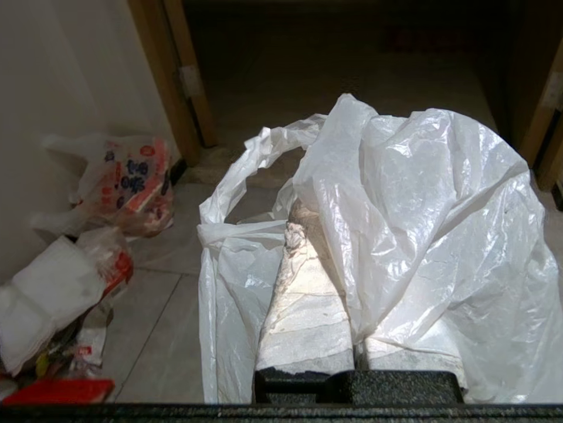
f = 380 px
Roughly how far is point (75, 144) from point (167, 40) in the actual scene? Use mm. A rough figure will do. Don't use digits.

four hundred seven millimetres

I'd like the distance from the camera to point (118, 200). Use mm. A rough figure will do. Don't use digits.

one thousand forty-one millimetres

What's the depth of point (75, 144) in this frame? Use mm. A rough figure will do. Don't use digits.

one thousand forty-four millimetres

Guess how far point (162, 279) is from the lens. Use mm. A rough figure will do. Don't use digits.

one thousand millimetres

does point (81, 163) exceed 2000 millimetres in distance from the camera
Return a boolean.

false

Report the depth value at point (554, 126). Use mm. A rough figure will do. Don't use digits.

one thousand thirty-seven millimetres

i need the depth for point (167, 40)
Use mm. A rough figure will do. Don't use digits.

one thousand one hundred fifty-three millimetres

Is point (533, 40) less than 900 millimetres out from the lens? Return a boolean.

false

